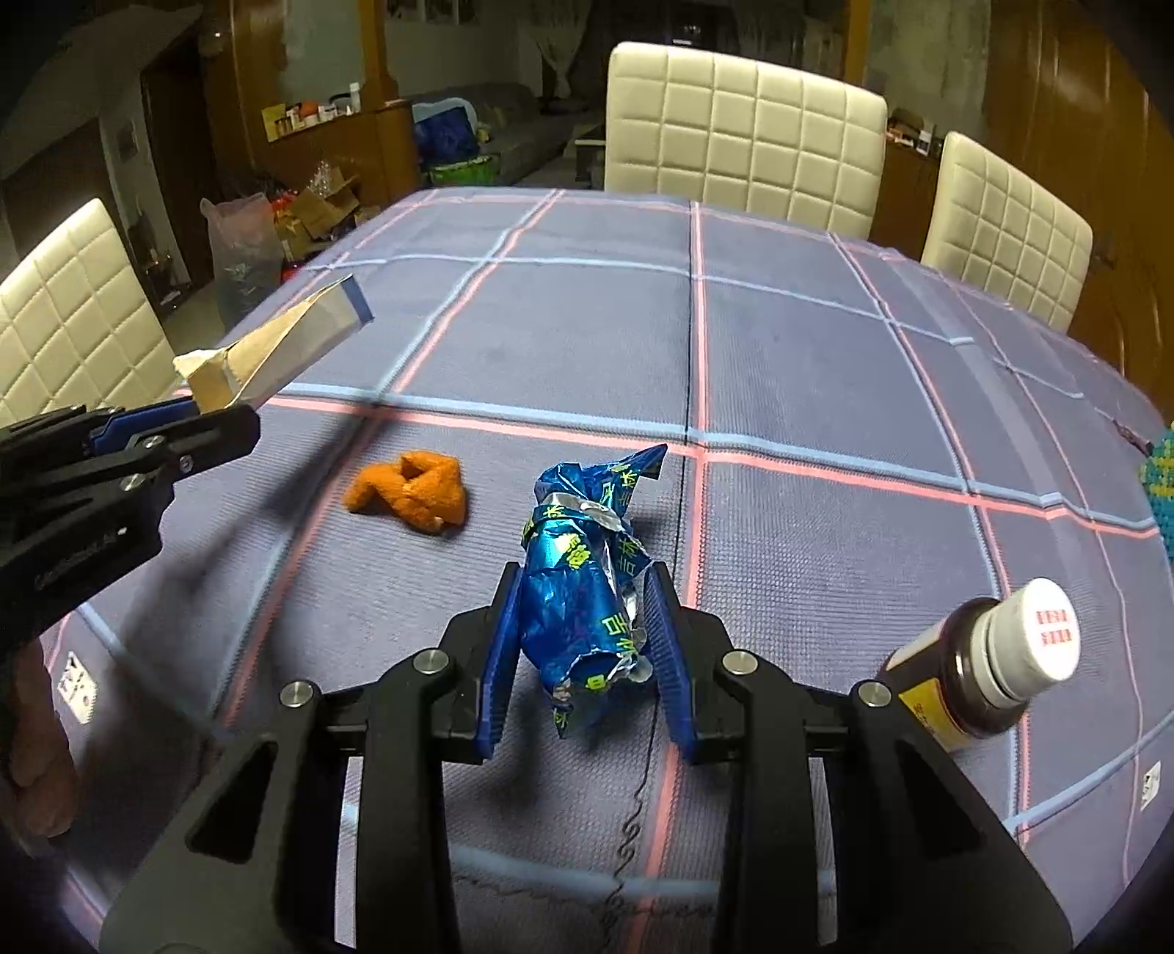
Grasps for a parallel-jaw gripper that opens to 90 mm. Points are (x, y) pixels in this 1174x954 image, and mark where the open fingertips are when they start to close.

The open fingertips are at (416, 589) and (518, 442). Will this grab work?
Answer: No

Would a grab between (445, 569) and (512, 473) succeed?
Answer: No

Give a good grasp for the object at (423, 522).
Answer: [[379, 544], [434, 446]]

